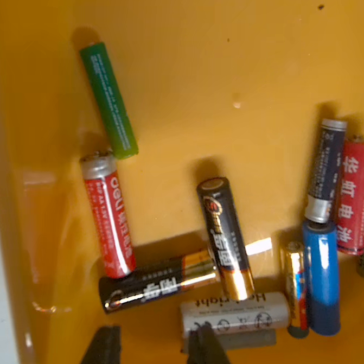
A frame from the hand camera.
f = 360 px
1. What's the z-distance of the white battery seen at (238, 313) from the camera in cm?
~16.8 centimeters
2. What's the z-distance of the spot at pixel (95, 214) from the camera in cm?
~14.6 centimeters
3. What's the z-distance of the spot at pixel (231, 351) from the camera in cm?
~17.8 centimeters
